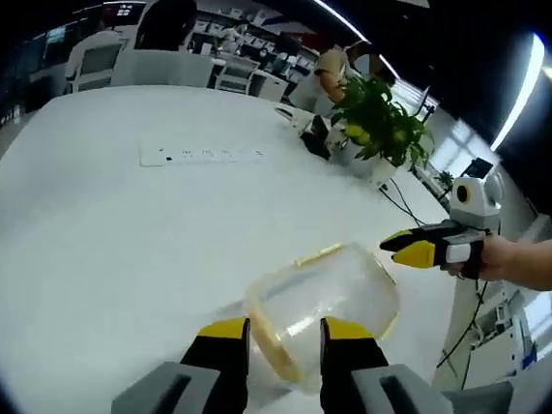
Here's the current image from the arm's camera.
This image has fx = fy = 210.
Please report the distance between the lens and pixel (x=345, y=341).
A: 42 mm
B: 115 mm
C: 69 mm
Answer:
C
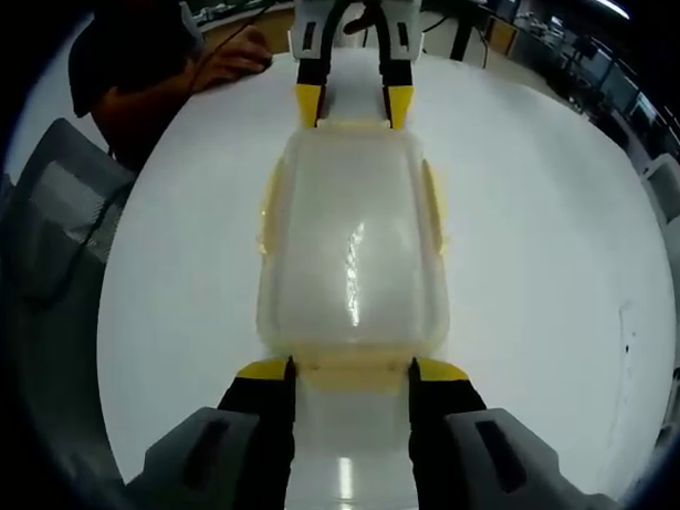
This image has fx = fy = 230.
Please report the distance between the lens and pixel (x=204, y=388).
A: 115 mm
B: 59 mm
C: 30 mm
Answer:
A
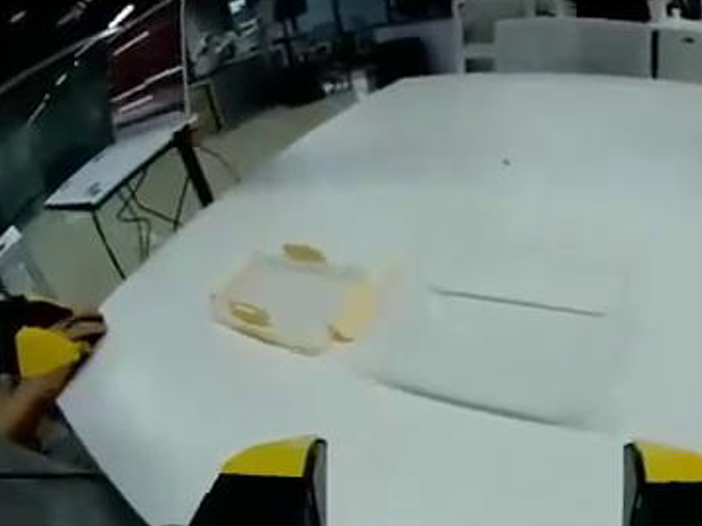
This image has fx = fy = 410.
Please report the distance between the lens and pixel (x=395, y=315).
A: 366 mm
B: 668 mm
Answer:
A
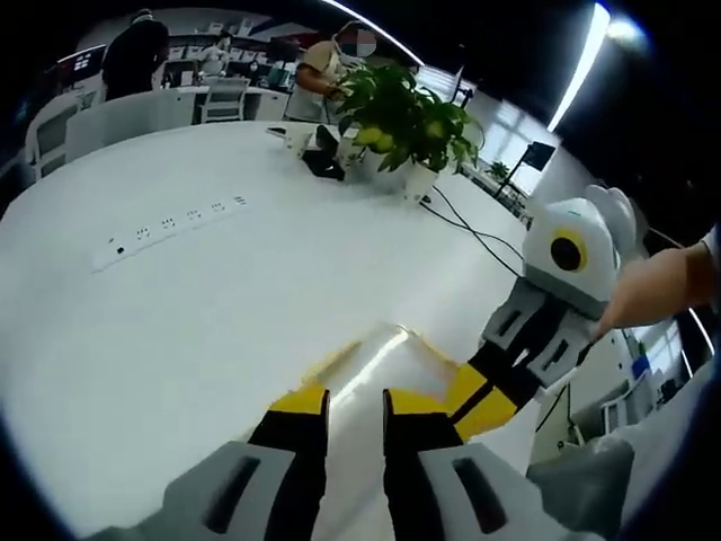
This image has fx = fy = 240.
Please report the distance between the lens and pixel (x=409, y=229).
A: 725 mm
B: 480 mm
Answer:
B
